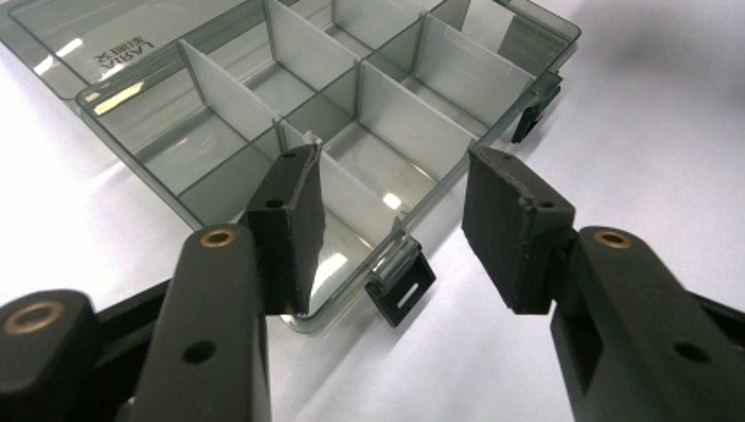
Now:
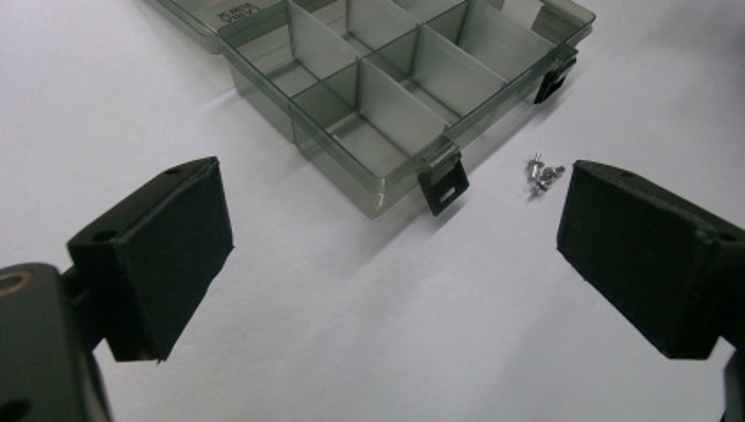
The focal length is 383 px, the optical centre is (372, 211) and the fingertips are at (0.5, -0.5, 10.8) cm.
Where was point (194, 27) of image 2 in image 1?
[52, 87]
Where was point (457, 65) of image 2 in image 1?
[411, 109]
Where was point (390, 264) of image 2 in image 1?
[338, 398]
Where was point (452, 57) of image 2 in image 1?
[403, 100]
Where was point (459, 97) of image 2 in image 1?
[419, 149]
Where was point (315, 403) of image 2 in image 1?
out of view
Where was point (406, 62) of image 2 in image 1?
[348, 105]
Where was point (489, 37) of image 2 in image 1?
[451, 62]
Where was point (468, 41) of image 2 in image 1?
[426, 64]
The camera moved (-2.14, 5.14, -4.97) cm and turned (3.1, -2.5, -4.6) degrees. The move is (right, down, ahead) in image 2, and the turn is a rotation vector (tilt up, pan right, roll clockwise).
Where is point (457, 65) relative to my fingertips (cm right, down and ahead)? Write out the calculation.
In image 1: (411, 109)
Lens distortion: small
Corrected for the turn = (411, 109) rotated by (-3.1, 2.5, 4.6) degrees = (435, 134)
Disparity in y = 134 - 65 = 69 px
Pixels from centre = 134 - 211 = -77 px
Depth = (focal length * move down - pixels from centre * move ahead) / disparity = (383 * 5.14 - (-77) * (-4.97)) / 69 = (1968.62 - 382.69) / 69 = 1585.93 / 69 = 23.0 cm
Right of the camera = (x - centre x) * depth / focal length = (457 - 372) * 23.0 / 383 = 5.1 cm
Down from the camera = (y - centre y) * depth / focal length = (65 - 211) * 23.0 / 383 = -8.8 cm
Offset = (right, down, depth) - fingertips = (5.1, -8.8, 23.0) - (0.5, -0.5, 10.8) = (4.6, -8.3, 12.2) cm
If I closed now, would that point be between the fingertips? no
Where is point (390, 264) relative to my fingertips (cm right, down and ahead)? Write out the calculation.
In image 1: (338, 398)
Lens distortion: small
Corrected for the turn = (338, 398) rotated by (-3.1, 2.5, 4.6) degrees = (338, 421)
Disparity in y = 421 - 264 = 157 px
Pixels from centre = 421 - 211 = 210 px
Depth = (focal length * move down - pixels from centre * move ahead) / disparity = (383 * 5.14 - 210 * (-4.97)) / 157 = (1968.62 - (-1043.7)) / 157 = 3012.32 / 157 = 19.2 cm
Right of the camera = (x - centre x) * depth / focal length = (390 - 372) * 19.2 / 383 = 0.9 cm
Down from the camera = (y - centre y) * depth / focal length = (264 - 211) * 19.2 / 383 = 2.7 cm
Offset = (right, down, depth) - fingertips = (0.9, 2.7, 19.2) - (0.5, -0.5, 10.8) = (0.4, 3.2, 8.4) cm
If I closed now, would that point be between the fingertips? no
